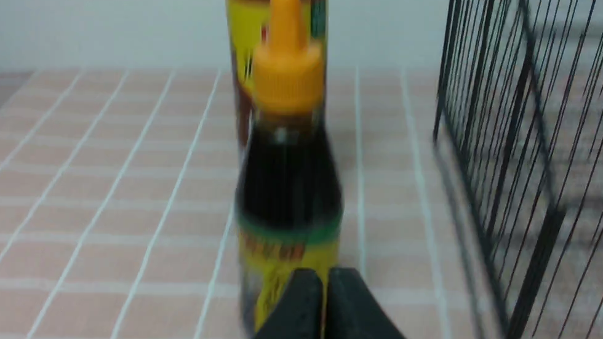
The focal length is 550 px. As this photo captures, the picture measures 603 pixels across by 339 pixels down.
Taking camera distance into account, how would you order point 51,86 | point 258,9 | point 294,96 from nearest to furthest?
point 294,96 → point 258,9 → point 51,86

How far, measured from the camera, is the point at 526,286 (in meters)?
0.26

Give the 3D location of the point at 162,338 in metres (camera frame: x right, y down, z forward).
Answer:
(-0.079, 0.097, 0.321)

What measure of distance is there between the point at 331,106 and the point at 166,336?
11.60 inches

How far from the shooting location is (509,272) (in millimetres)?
358

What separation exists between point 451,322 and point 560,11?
1.188 ft

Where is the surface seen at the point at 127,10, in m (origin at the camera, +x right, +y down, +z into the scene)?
(-0.174, -0.160, 0.562)

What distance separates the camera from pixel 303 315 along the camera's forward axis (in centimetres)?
9.3

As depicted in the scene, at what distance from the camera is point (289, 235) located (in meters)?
0.26

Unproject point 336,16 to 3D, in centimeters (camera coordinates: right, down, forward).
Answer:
(3.6, -15.4, 55.7)

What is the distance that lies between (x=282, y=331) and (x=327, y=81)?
1.692 feet

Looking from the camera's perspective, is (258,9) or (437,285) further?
(437,285)

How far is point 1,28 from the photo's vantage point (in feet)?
1.89

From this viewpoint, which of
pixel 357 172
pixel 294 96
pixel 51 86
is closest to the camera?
pixel 294 96

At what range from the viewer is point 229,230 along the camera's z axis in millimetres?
399

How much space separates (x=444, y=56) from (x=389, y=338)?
0.40m

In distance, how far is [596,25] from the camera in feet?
1.80

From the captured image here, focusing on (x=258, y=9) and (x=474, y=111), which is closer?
(x=258, y=9)

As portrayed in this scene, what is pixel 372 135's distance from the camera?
505mm

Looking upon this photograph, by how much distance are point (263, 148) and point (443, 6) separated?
0.37 meters

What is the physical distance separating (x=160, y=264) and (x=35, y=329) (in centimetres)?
8.0

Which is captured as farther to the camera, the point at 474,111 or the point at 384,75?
the point at 384,75

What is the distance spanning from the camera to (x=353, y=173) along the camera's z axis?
0.46 metres
